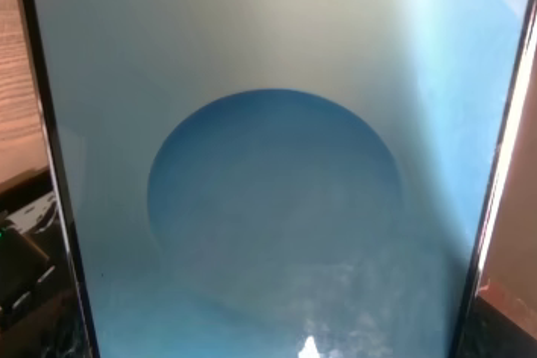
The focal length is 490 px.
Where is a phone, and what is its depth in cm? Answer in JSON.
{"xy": [282, 31], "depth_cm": 6.8}
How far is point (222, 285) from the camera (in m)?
0.086
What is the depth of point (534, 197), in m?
0.830
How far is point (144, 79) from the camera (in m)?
0.071
